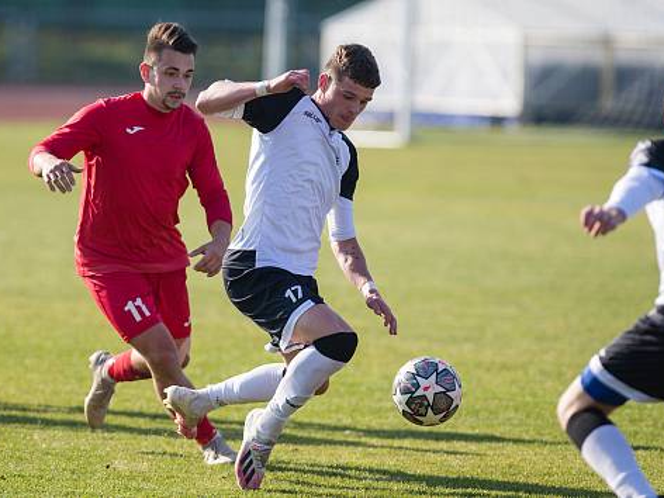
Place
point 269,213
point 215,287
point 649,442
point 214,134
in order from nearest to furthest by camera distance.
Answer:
point 269,213 < point 649,442 < point 215,287 < point 214,134

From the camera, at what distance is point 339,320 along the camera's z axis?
39.5ft

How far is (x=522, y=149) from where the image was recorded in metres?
68.9

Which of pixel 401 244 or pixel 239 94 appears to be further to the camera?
pixel 401 244

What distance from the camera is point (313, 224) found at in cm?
1245

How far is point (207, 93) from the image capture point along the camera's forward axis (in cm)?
1202

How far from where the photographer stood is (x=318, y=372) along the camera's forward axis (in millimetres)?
11867

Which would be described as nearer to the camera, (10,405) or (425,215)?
(10,405)

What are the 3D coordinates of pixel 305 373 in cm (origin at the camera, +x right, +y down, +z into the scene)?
(-12, 56, 1187)

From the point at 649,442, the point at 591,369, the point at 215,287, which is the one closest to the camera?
the point at 591,369

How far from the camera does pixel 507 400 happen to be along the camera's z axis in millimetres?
17186

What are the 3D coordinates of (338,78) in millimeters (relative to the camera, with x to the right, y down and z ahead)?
(29, -796, 12258)

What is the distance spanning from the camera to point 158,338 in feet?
42.2

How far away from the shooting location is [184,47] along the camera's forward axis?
42.1ft

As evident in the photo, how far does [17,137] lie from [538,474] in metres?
57.4

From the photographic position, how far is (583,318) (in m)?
23.7

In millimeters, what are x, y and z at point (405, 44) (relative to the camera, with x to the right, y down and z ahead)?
(1763, -4887, 62872)

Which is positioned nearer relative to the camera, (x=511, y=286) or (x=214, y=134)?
(x=511, y=286)

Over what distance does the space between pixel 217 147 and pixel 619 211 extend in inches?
2254

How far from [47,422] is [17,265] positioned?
568 inches

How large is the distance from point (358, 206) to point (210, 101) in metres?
32.0

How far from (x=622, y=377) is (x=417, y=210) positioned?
33.1 metres

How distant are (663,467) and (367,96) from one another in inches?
107
